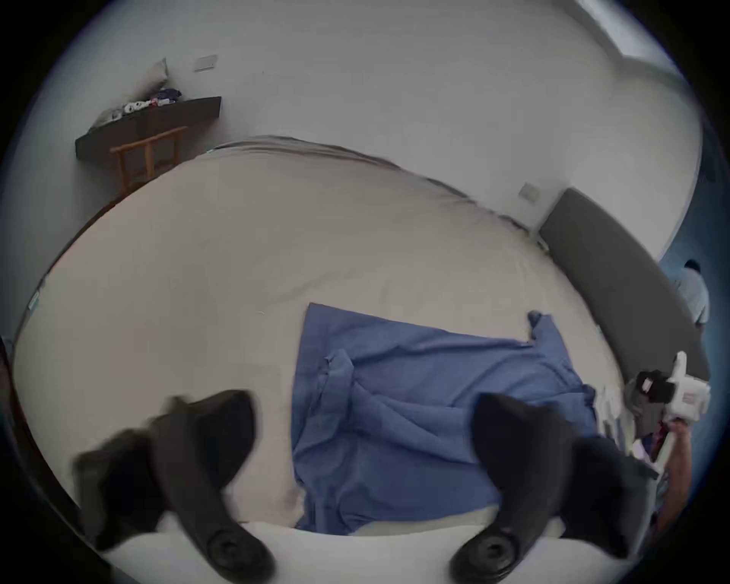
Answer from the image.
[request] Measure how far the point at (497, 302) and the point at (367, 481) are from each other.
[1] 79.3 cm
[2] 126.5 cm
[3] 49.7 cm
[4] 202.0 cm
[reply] [3]
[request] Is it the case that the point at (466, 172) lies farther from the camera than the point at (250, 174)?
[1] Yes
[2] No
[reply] [1]
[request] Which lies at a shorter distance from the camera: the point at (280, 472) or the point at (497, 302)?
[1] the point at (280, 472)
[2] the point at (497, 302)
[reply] [1]
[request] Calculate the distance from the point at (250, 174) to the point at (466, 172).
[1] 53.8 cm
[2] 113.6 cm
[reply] [2]
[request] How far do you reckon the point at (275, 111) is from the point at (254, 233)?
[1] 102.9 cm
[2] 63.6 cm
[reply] [1]
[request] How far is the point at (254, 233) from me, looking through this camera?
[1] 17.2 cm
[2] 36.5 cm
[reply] [2]
